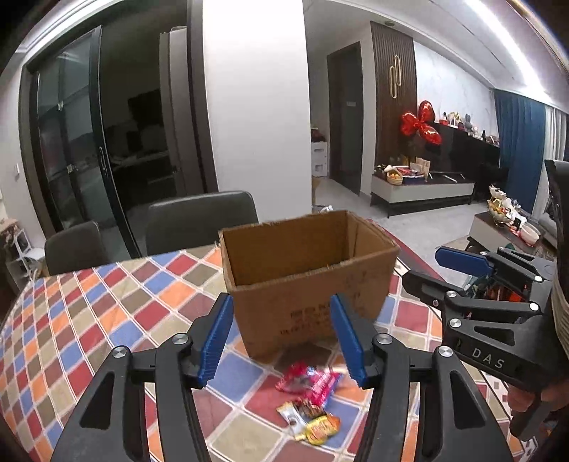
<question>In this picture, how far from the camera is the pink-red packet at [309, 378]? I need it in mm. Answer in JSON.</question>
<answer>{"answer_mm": 247}</answer>
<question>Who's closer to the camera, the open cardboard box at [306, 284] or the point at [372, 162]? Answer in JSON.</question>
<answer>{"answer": "open cardboard box at [306, 284]"}</answer>
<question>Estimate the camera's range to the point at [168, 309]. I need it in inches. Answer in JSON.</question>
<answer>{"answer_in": 15.4}</answer>
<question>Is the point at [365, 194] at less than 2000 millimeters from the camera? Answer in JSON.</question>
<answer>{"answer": false}</answer>
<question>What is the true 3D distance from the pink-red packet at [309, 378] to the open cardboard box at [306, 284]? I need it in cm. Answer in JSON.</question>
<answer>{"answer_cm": 13.4}</answer>
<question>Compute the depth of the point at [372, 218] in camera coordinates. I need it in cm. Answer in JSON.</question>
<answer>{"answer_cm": 221.8}</answer>
